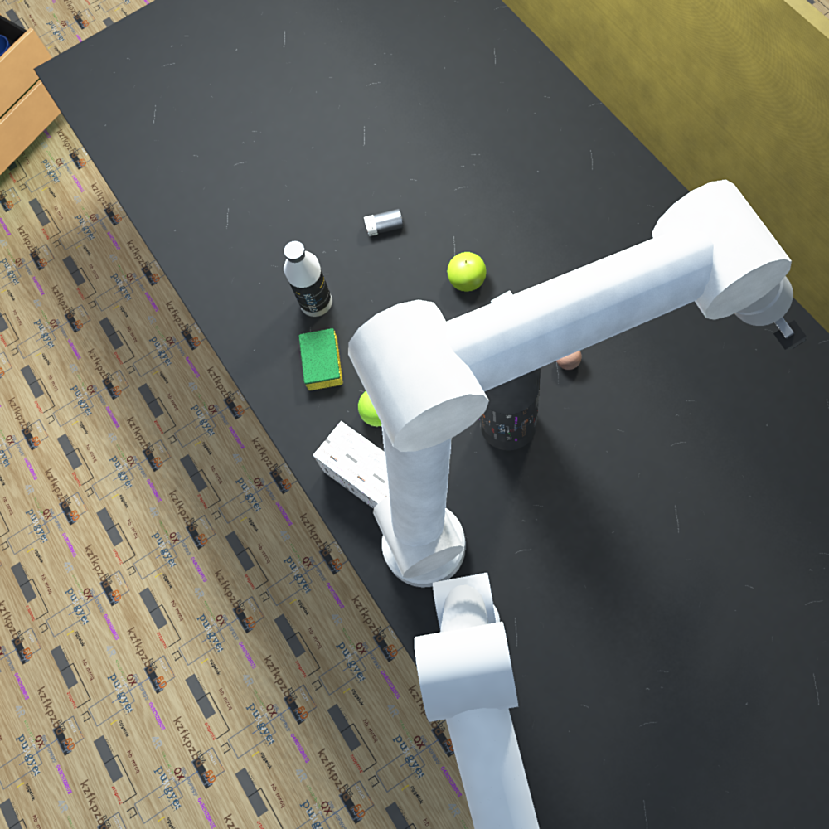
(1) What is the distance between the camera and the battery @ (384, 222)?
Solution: approx. 1.51 m
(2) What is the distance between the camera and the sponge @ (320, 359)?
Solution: approx. 1.43 m
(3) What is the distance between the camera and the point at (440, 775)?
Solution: approx. 2.00 m
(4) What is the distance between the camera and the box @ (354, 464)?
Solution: approx. 1.31 m
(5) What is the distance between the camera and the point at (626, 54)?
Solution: approx. 1.44 m
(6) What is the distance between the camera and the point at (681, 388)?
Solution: approx. 1.39 m
